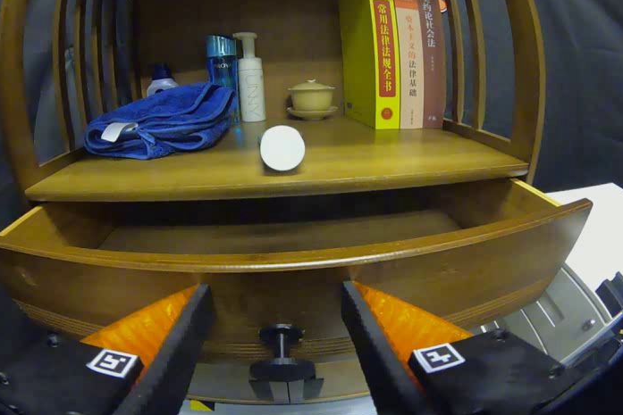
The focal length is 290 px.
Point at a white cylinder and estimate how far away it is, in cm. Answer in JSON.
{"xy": [282, 147], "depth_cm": 24.3}
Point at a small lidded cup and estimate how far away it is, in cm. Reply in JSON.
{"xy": [311, 97], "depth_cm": 48.4}
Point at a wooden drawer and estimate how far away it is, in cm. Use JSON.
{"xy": [287, 264], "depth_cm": 13.8}
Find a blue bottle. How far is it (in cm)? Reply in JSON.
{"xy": [222, 60], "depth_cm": 46.8}
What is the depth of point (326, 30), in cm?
51.6
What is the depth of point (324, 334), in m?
0.151
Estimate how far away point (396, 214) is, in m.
0.394
